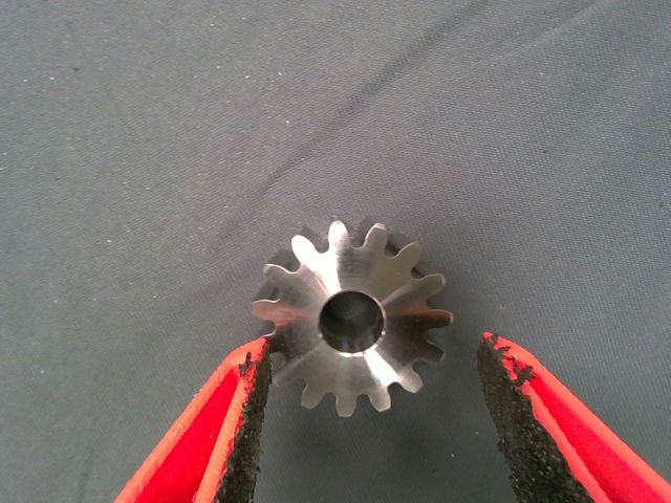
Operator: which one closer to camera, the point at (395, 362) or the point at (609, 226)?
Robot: Looking at the point at (395, 362) and the point at (609, 226), what sits nearer the lens is the point at (395, 362).
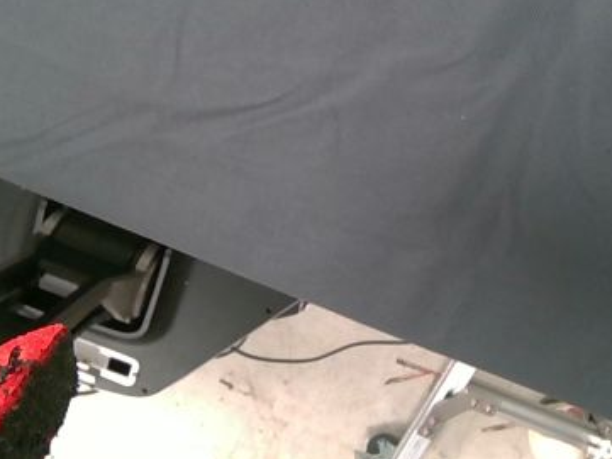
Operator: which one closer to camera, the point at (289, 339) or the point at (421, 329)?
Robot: Looking at the point at (289, 339) and the point at (421, 329), what sits nearer the lens is the point at (421, 329).
